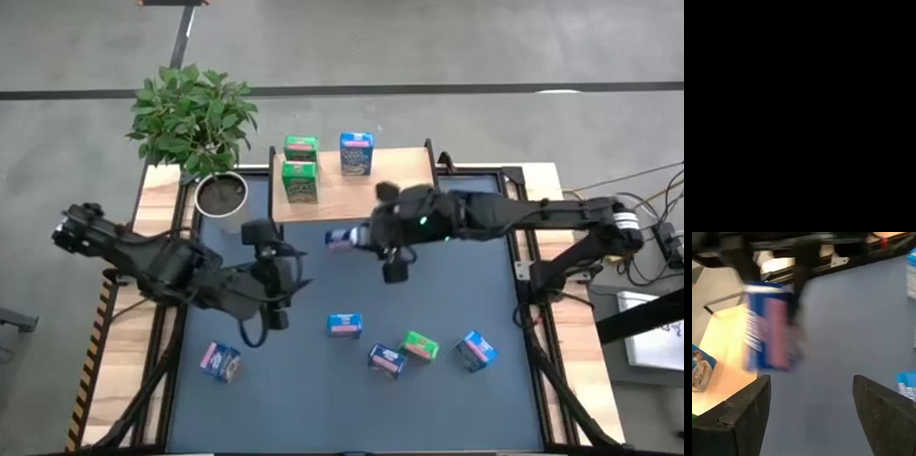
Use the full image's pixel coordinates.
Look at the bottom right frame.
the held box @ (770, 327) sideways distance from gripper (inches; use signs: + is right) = -1.2
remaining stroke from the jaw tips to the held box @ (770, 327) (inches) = 3.2
